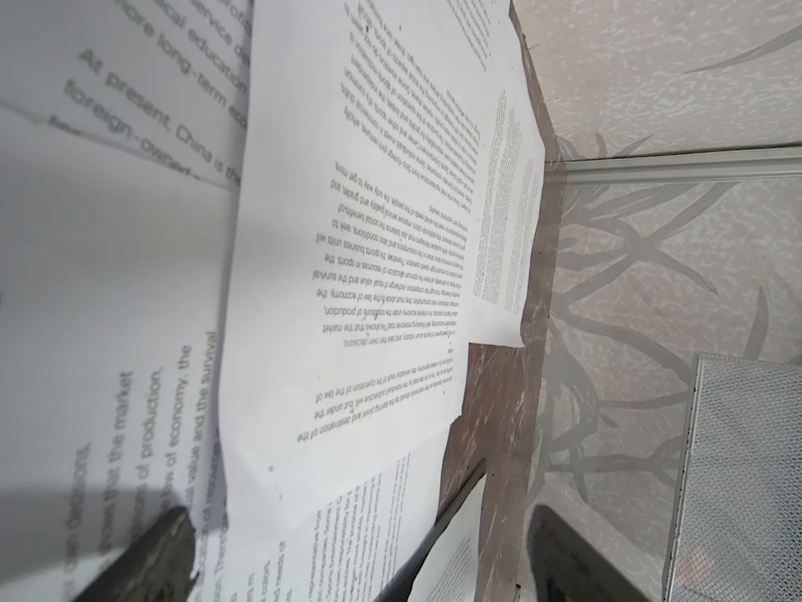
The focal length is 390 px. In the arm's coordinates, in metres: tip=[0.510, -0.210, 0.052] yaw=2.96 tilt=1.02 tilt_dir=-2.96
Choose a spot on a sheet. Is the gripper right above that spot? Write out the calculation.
Sheet: pixel (512, 154)
Where the gripper would land: (256, 482)
Offset right in the picture ≈ 0.275 m
Offset up in the picture ≈ 0.132 m
Picture right, in the arm's axes = (cos(yaw), sin(yaw)) = (cos(2.96), sin(2.96)) = (-0.984, 0.181)
Picture up, in the arm's axes = (-sin(yaw), cos(yaw)) = (-0.181, -0.984)
Move = offset right * picture right + offset up * picture up = 0.275 * (-0.984, 0.181) + 0.132 * (-0.181, -0.984) = (-0.294, -0.080) m
Goal = tip + move = (0.510, -0.210) + (-0.294, -0.080) = (0.216, -0.290) m
Distance to move = sqrt((-0.294)^2 + (-0.080)^2) = 0.305 m
Lined up (within 0.02 m)? 0.305 >= 0.02, so no
